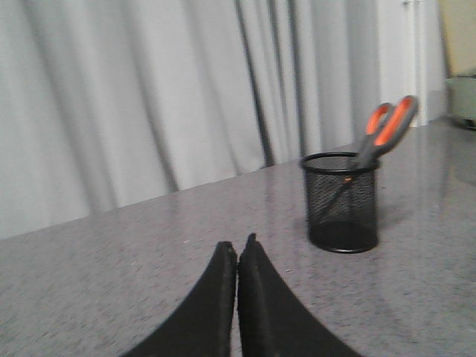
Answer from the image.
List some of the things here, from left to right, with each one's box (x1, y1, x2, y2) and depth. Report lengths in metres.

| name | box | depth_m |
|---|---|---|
| white curtain | [0, 0, 380, 237] | 0.554 |
| black mesh pen holder | [300, 152, 379, 253] | 0.399 |
| orange and gray scissors | [318, 96, 418, 221] | 0.409 |

